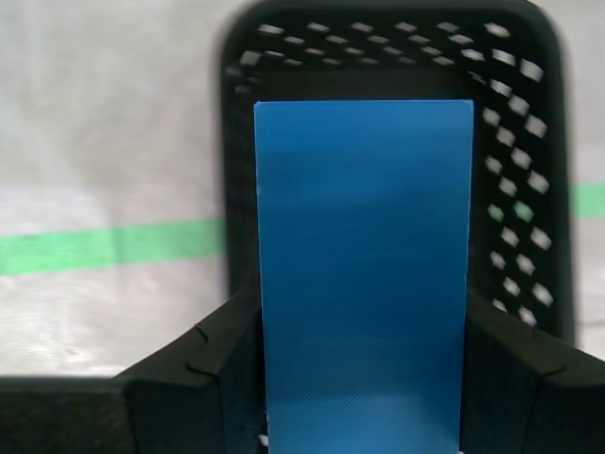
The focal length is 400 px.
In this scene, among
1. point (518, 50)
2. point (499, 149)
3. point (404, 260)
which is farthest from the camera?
point (499, 149)

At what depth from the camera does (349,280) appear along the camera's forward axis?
7.6 cm

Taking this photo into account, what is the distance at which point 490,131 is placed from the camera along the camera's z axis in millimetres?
201

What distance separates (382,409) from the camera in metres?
0.080

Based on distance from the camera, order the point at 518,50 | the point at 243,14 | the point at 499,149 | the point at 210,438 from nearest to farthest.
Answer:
the point at 210,438
the point at 243,14
the point at 518,50
the point at 499,149

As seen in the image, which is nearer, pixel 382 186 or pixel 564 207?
pixel 382 186

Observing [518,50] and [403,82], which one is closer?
[518,50]

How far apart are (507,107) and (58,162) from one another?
220mm

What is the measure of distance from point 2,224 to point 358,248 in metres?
0.200

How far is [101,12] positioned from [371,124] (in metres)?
0.190

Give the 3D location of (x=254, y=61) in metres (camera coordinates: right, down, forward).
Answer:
(-0.022, -0.075, 0.180)

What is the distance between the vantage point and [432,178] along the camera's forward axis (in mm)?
74

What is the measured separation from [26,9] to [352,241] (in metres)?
0.217

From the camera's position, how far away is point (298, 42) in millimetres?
176

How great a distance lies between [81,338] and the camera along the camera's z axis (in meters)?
0.200

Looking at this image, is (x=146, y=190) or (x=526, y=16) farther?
(x=146, y=190)

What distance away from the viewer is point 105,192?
0.657ft

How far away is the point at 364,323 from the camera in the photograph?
7.7 cm

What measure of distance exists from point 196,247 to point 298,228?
139 mm

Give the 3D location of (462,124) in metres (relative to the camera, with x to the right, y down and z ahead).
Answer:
(0.030, -0.019, 0.073)

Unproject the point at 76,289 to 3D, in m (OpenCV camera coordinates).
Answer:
(-0.113, 0.031, 0.200)

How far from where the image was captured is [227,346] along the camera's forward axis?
0.066m

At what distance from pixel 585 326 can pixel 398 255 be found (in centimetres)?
20.6
